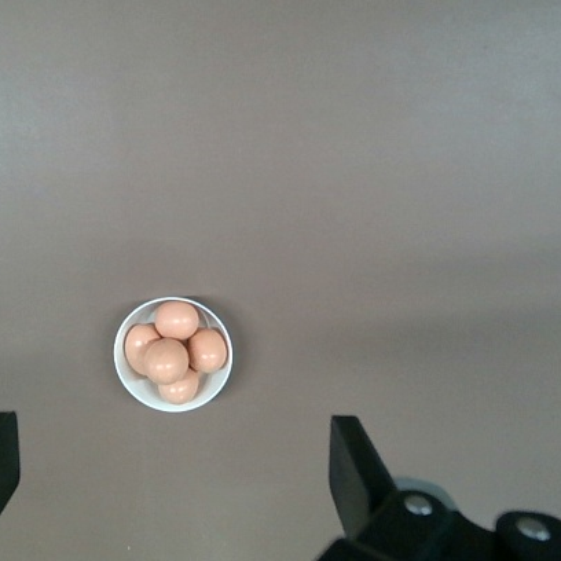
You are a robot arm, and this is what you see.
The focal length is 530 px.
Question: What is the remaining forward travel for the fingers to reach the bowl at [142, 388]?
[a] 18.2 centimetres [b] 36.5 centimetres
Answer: b

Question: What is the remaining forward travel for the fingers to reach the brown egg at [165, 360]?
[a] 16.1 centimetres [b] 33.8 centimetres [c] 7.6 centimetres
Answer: b

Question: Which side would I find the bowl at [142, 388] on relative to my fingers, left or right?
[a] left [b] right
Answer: a

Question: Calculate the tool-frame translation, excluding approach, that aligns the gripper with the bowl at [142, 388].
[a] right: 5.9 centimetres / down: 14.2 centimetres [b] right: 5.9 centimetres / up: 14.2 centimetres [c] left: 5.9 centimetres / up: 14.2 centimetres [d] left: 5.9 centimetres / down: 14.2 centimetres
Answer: d

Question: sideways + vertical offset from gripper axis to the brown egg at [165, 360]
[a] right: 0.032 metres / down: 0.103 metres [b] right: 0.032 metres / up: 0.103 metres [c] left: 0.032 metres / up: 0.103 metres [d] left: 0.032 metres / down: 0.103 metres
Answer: d

